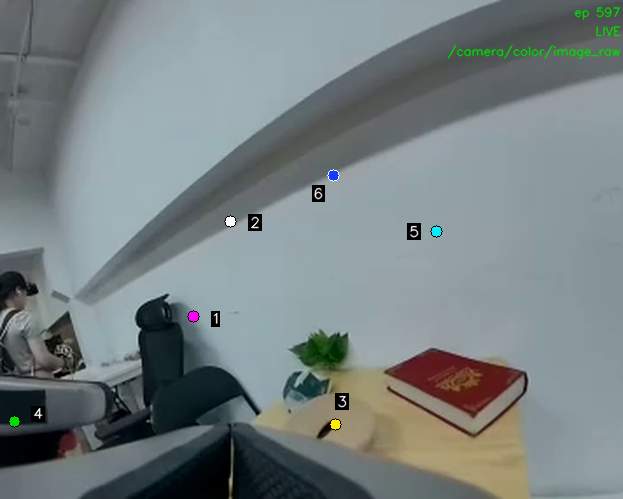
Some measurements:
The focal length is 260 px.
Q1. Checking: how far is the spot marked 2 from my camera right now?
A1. 103.5 cm

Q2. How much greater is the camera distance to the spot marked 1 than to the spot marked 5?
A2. 52.3 cm

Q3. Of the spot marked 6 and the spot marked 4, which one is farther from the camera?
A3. the spot marked 6

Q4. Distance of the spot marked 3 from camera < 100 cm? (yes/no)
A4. yes

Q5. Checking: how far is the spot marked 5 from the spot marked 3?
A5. 52.5 cm

